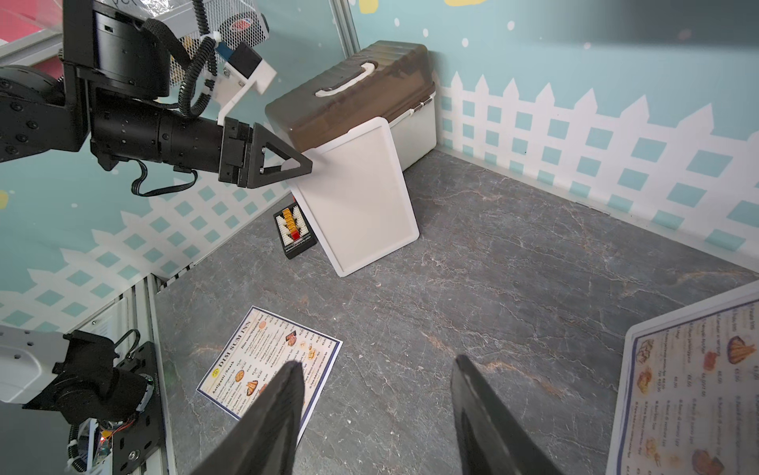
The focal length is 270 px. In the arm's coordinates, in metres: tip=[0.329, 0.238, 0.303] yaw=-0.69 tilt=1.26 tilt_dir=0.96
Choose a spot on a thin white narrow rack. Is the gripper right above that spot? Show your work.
Thin white narrow rack: at (361, 197)
Going straight down, the gripper lands at: (438, 473)
Gap right in the picture ≈ -0.061 m
Gap up in the picture ≈ 0.303 m
Picture right, in the arm's axes = (cos(yaw), sin(yaw)) = (cos(-0.69), sin(-0.69)) = (0.771, -0.637)
Picture up, in the arm's axes = (-sin(yaw), cos(yaw)) = (0.637, 0.771)
Move = gap right × picture right + gap up × picture up = -0.061 × (0.771, -0.637) + 0.303 × (0.637, 0.771) = (0.146, 0.272) m
New position = tip + move = (0.329, 0.238) + (0.146, 0.272) = (0.475, 0.510) m
Length of the move = √(0.146² + 0.272²) = 0.309 m
Lined up (within 0.02 m)? 0.309 ≥ 0.02, so no
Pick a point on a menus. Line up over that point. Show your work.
Menus: at (271, 361)
Going straight down, the gripper lands at: (438, 473)
Gap right in the picture ≈ -0.245 m
Gap up in the picture ≈ 0.131 m
Picture right, in the arm's axes = (cos(yaw), sin(yaw)) = (cos(-0.69), sin(-0.69)) = (0.771, -0.637)
Picture up, in the arm's axes = (-sin(yaw), cos(yaw)) = (0.637, 0.771)
Move = gap right × picture right + gap up × picture up = -0.245 × (0.771, -0.637) + 0.131 × (0.637, 0.771) = (-0.105, 0.257) m
New position = tip + move = (0.329, 0.238) + (-0.105, 0.257) = (0.224, 0.495) m
Length of the move = √((-0.105)² + 0.257²) = 0.278 m
Already lined up (within 0.02 m)? 0.278 ≥ 0.02, so no
